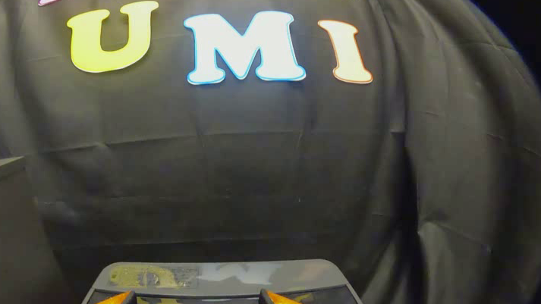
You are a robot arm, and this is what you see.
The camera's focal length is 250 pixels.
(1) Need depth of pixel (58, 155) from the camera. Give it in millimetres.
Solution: I'd say 566 millimetres.
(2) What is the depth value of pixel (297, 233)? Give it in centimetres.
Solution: I'd say 80.8 centimetres.
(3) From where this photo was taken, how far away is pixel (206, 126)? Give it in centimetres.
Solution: Roughly 70.4 centimetres.
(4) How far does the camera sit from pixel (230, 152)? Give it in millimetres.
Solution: 725 millimetres or so.
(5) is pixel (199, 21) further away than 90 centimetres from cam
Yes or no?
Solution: no
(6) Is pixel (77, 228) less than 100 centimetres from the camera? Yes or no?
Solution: yes
